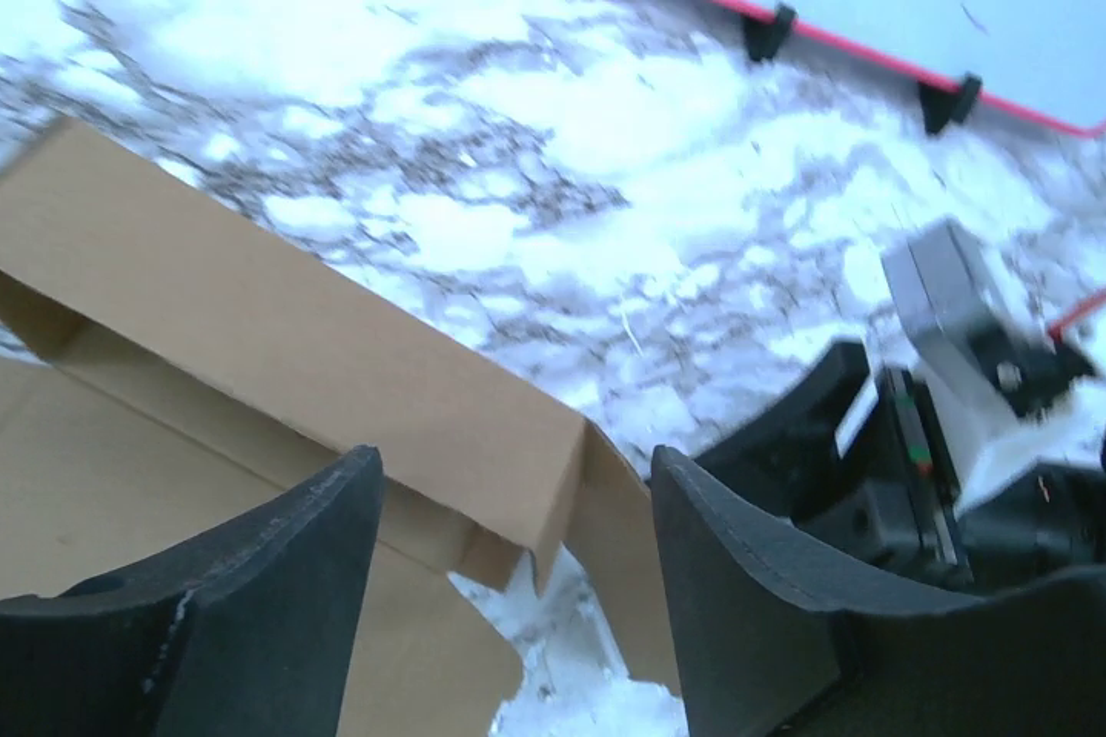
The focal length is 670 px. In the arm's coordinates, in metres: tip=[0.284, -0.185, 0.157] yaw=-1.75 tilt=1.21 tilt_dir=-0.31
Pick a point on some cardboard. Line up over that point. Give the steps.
Cardboard: at (235, 367)
Spot straight below the gripper: (463, 491)
Offset right in the picture ≈ -0.066 m
Offset up in the picture ≈ 0.031 m
Picture right, in the arm's axes = (cos(yaw), sin(yaw)) = (cos(-1.75), sin(-1.75)) = (-0.178, -0.984)
Picture up, in the arm's axes = (-sin(yaw), cos(yaw)) = (0.984, -0.178)
Move = offset right × picture right + offset up × picture up = -0.066 × (-0.178, -0.984) + 0.031 × (0.984, -0.178) = (0.042, 0.059) m
Goal = tip + move = (0.284, -0.185) + (0.042, 0.059) = (0.326, -0.126) m
Distance to move = √(0.042² + 0.059²) = 0.072 m
Already lined up (within 0.02 m)? 0.072 ≥ 0.02, so no
